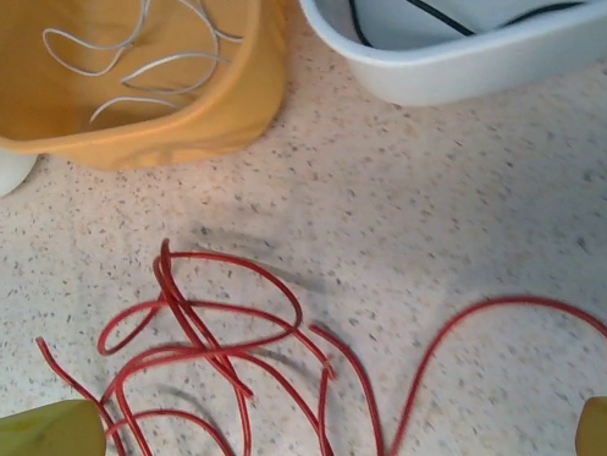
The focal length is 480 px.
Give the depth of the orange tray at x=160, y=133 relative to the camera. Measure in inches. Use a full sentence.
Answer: The camera is separated from the orange tray at x=160, y=133 by 8.4 inches.
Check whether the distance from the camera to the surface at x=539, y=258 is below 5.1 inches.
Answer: no
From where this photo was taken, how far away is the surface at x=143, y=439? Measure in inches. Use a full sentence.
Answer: Seen from the camera, the surface at x=143, y=439 lies at a depth of 9.5 inches.
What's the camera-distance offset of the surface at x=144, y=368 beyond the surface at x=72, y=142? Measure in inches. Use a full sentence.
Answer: The range offset of the surface at x=144, y=368 beyond the surface at x=72, y=142 is 1.4 inches.
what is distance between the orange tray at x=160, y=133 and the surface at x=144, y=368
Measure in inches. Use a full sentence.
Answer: The distance from the orange tray at x=160, y=133 to the surface at x=144, y=368 is 5.0 inches.
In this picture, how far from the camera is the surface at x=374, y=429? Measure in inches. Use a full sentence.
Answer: The surface at x=374, y=429 lies at roughly 8.4 inches from the camera.
